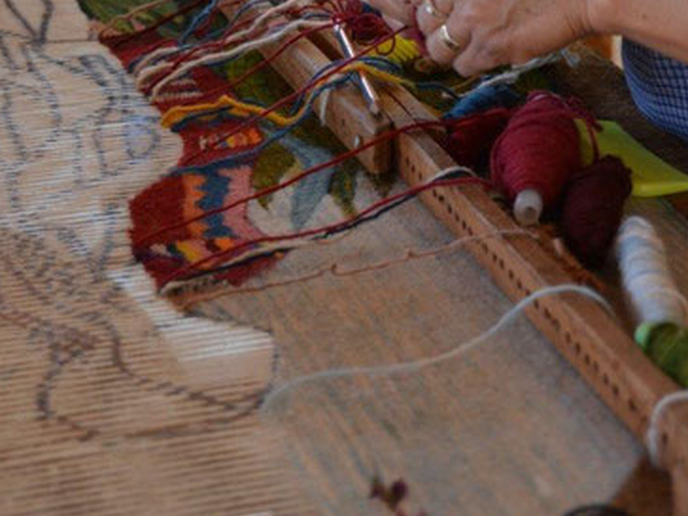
Q1. Is the white string at (441, 356) nearer the camera than the blue yarn at (265, 142), or is it the reverse? Reply in plain English.
A1. The white string is closest.

